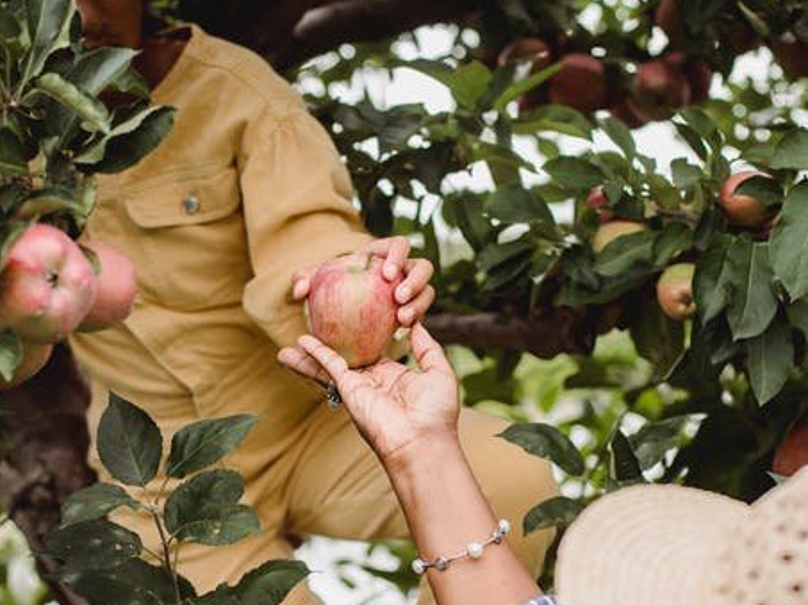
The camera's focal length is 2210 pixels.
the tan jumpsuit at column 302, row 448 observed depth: 196.7 cm
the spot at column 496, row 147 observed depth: 196.6 cm
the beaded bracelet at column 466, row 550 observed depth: 146.4 cm
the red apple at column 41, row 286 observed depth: 139.5 cm
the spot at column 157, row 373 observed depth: 198.3 cm
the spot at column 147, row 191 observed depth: 193.8 cm
